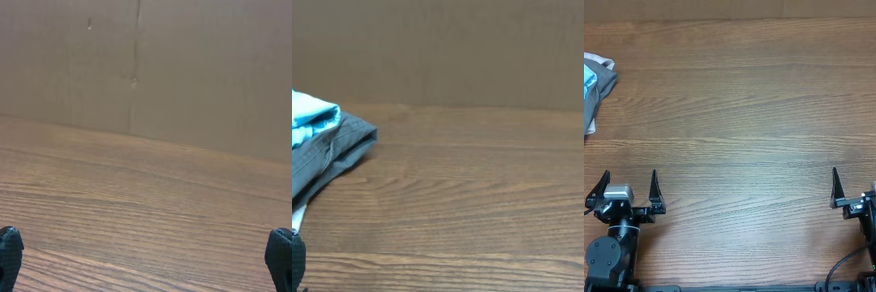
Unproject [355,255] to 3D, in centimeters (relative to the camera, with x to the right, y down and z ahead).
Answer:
(-7.9, 10.6, 29.9)

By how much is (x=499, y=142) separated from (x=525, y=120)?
109mm

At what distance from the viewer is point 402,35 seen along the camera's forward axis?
542 millimetres

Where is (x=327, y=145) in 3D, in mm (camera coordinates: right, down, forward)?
(-131, -1, 366)

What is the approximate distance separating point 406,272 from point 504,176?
19.3cm

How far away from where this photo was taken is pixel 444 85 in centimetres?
59.2

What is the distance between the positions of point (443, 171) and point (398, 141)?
106 mm

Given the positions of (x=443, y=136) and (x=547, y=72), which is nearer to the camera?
(x=443, y=136)

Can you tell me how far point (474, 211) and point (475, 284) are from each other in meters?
0.095

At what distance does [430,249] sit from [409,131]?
25.4cm

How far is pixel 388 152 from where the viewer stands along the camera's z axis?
46.3cm

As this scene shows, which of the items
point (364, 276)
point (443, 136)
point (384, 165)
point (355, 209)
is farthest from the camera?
point (443, 136)

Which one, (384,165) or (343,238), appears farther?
(384,165)

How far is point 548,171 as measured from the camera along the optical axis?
16.69 inches

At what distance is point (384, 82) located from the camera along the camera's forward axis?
0.592 m

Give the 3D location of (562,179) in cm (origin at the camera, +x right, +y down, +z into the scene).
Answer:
(17.2, 4.6, 41.1)

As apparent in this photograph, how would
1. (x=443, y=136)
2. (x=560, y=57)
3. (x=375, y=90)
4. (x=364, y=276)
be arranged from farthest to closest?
(x=375, y=90), (x=560, y=57), (x=443, y=136), (x=364, y=276)

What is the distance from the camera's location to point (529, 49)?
54.8cm

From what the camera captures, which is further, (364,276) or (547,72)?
(547,72)

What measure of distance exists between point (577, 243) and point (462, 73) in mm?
372

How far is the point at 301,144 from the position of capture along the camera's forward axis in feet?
1.120

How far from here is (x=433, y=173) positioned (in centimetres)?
41.7

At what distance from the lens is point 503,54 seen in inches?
21.90
